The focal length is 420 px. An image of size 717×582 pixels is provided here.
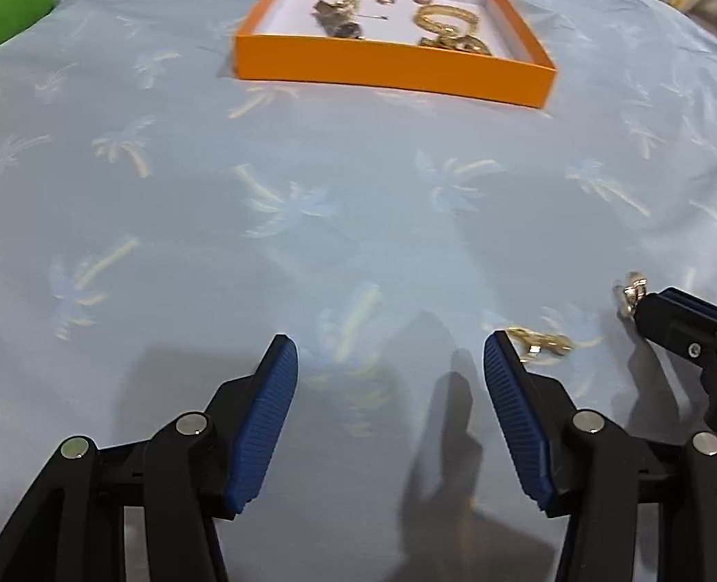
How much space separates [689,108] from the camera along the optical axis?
28.7 centimetres

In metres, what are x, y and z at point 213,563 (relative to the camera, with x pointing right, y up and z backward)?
(-0.022, -0.041, -0.051)

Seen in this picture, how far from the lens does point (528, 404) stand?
3.34 inches

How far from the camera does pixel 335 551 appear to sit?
0.104 m

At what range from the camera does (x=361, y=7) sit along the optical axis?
0.317 m

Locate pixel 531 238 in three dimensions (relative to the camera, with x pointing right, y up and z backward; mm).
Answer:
(77, 22, -176)

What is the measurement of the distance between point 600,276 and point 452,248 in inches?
2.74

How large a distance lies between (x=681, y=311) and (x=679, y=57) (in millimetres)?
441

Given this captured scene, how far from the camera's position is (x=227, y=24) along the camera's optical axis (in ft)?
0.932

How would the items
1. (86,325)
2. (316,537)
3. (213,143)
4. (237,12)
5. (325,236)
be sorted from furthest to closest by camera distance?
1. (237,12)
2. (213,143)
3. (325,236)
4. (86,325)
5. (316,537)

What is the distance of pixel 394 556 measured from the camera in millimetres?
104

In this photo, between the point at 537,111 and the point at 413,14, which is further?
the point at 413,14

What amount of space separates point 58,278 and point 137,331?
1.98 inches

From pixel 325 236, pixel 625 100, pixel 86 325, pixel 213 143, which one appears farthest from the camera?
pixel 625 100

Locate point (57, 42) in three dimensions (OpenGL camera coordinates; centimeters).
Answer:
(-27.9, 20.6, -25.9)

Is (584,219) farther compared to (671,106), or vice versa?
(671,106)

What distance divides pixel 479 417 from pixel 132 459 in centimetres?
10.1

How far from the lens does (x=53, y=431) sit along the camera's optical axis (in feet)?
0.364

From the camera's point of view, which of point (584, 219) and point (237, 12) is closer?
point (584, 219)

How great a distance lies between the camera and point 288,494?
4.43 inches

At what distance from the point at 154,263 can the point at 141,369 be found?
45 millimetres

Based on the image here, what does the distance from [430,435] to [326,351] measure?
0.143 ft

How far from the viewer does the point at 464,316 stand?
0.497 ft
